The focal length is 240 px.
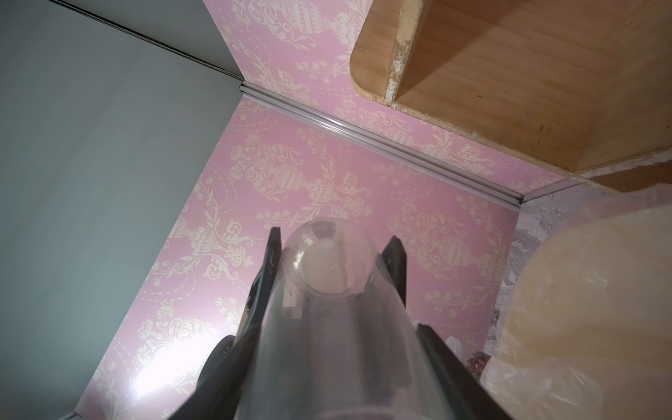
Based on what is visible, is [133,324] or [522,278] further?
[133,324]

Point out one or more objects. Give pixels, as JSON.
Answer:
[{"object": "jar", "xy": [328, 328]}]

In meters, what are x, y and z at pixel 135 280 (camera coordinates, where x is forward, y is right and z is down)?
(0.739, -0.630, 0.217)

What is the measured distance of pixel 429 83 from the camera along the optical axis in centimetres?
26.5

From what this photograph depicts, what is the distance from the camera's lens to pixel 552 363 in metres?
0.162

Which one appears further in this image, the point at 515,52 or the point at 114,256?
the point at 114,256

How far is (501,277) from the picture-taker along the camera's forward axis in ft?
2.249

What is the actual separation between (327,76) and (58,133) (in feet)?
3.315

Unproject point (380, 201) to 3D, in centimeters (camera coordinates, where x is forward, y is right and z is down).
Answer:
(74.0, 14.0, -1.4)

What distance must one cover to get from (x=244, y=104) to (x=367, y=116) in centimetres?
44.0

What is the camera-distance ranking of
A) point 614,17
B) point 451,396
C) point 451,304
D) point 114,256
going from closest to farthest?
point 451,396
point 614,17
point 451,304
point 114,256

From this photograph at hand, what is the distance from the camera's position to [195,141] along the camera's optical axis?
82.2 cm

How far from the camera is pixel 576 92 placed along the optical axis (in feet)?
0.824

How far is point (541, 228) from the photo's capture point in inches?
21.84

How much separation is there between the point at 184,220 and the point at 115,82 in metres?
0.605

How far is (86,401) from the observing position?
2.214ft

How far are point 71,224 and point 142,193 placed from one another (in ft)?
0.805

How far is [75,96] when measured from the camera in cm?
87.7
